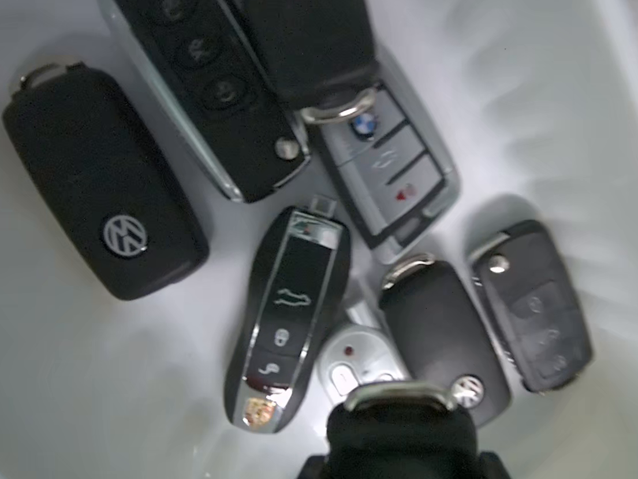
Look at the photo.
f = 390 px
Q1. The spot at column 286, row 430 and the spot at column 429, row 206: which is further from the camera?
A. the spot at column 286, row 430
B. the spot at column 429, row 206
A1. A. the spot at column 286, row 430

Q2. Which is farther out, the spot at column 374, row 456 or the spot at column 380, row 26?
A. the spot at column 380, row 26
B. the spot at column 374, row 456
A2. A. the spot at column 380, row 26

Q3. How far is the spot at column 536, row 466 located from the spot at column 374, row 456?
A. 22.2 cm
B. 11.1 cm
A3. B. 11.1 cm

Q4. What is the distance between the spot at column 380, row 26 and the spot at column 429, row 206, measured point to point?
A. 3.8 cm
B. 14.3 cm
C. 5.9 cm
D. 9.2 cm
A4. C. 5.9 cm

